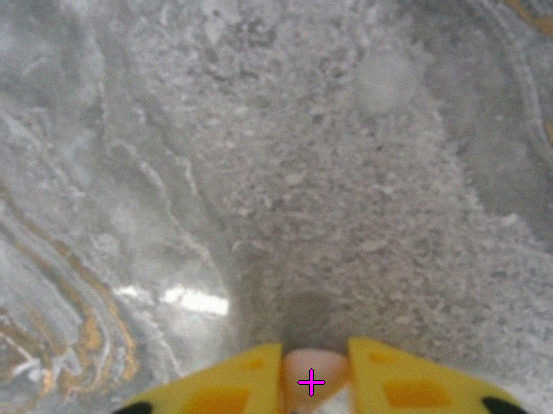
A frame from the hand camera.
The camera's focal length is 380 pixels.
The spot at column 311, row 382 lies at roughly nine centimetres from the camera.
